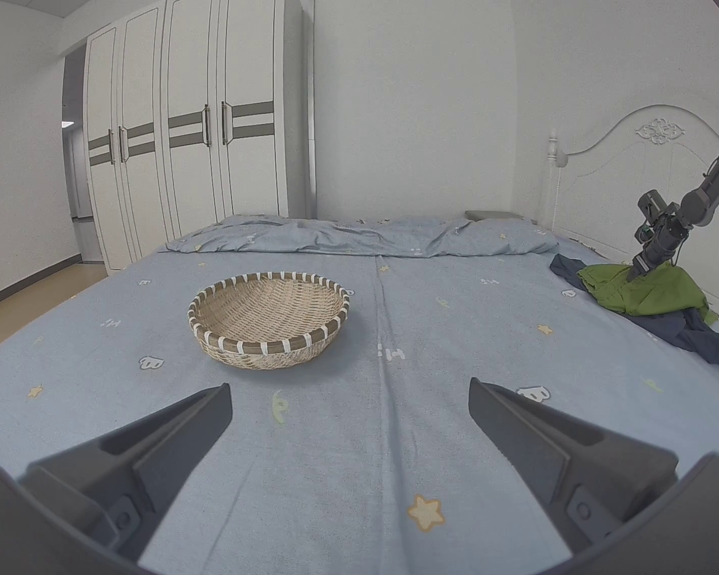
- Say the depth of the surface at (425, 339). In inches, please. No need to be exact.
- 18 inches
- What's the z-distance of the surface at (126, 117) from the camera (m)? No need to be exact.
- 1.06 metres
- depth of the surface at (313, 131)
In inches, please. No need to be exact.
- 63 inches
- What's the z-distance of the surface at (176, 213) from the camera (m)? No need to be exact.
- 1.35 metres
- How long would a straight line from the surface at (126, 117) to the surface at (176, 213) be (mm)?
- 743 millimetres
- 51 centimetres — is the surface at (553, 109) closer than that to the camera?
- no
